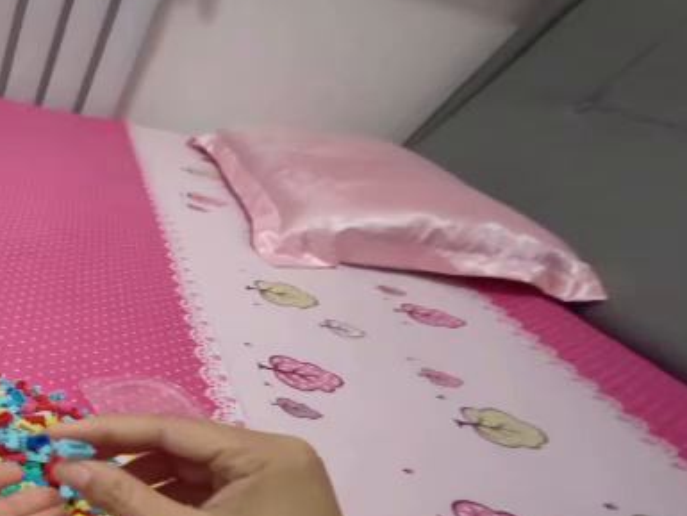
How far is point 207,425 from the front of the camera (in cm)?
18.3

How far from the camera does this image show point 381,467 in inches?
19.18

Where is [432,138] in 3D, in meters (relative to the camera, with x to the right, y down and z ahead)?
(0.161, -0.340, 1.733)

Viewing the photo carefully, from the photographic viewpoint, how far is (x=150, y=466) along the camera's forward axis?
201 mm

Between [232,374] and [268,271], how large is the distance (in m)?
0.34

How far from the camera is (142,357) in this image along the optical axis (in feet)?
1.60

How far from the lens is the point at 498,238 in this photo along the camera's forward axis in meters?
1.09

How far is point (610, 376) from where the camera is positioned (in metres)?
0.89

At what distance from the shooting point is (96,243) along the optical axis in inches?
28.22

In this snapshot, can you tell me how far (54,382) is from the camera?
38.5 centimetres

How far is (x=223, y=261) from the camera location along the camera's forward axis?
0.82 m

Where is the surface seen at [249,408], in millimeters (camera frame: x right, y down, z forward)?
(-56, 155, 485)

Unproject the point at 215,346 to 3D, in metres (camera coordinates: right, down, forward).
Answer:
(-0.101, 0.102, 0.573)
